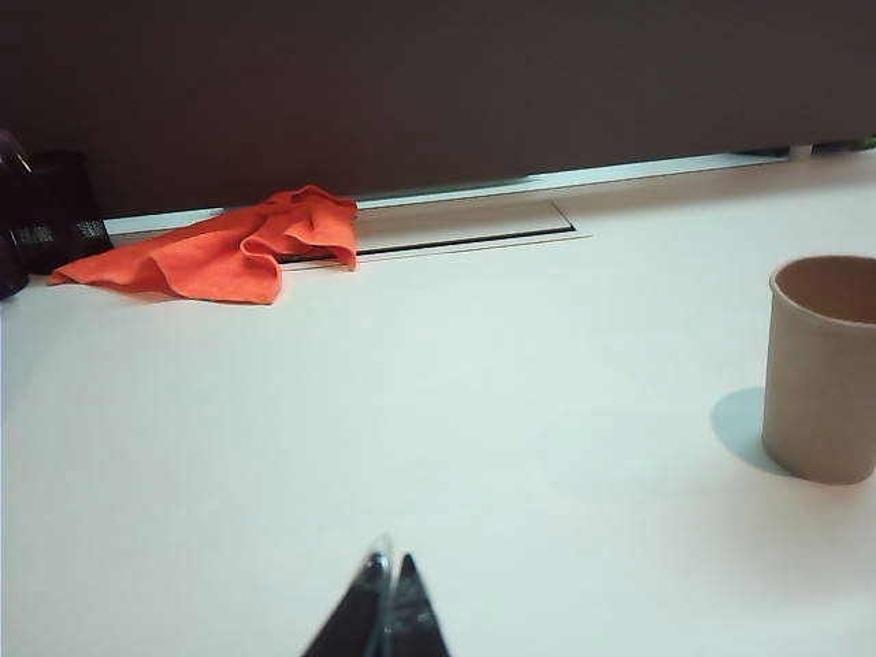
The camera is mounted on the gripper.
Compared with the fingertips, the paper cup at (820, 370) sits off to the side by 7 inches right.
The camera sees the paper cup at (820, 370) at a depth of 11 inches.
